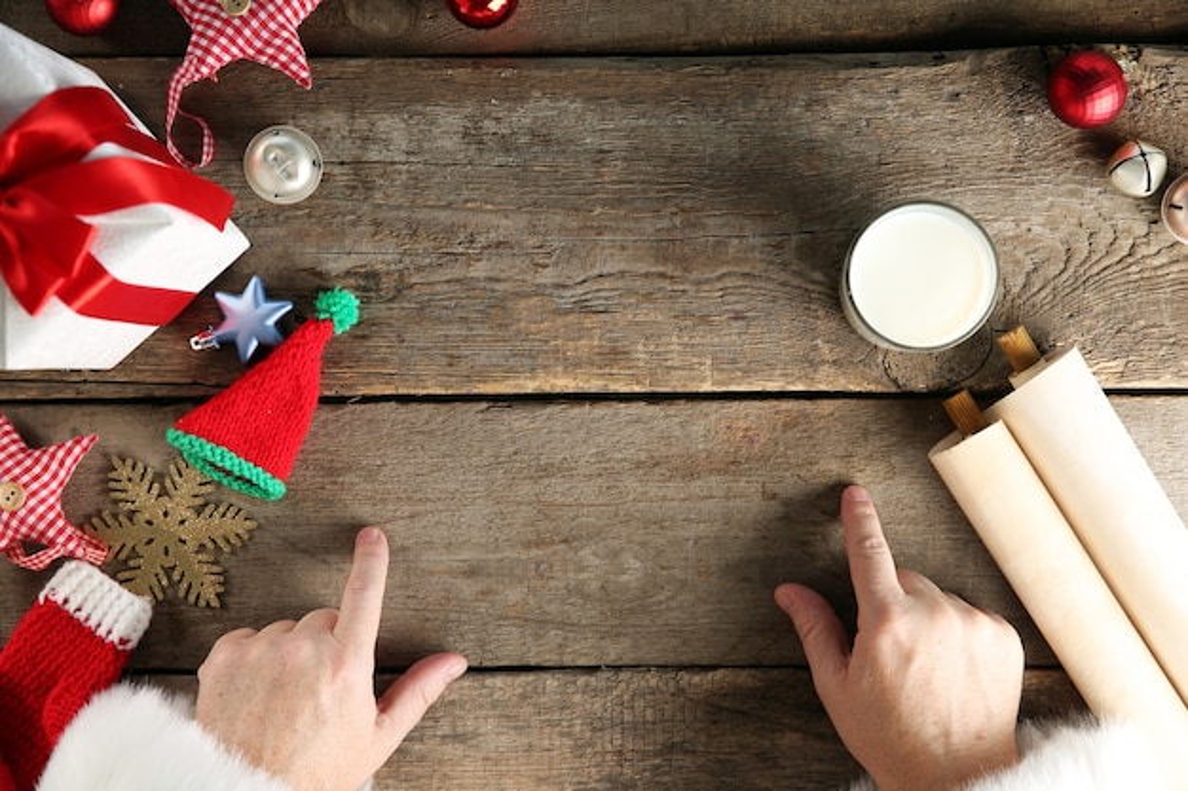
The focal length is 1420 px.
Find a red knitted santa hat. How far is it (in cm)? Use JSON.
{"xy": [266, 408], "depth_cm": 67.9}
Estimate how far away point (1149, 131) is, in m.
0.718
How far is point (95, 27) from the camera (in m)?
0.702
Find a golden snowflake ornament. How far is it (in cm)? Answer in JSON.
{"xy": [169, 532], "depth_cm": 72.0}
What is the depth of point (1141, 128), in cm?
71.9
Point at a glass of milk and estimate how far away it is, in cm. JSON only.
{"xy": [919, 277], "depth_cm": 68.2}
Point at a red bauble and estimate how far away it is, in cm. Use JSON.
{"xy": [1086, 90], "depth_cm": 68.1}
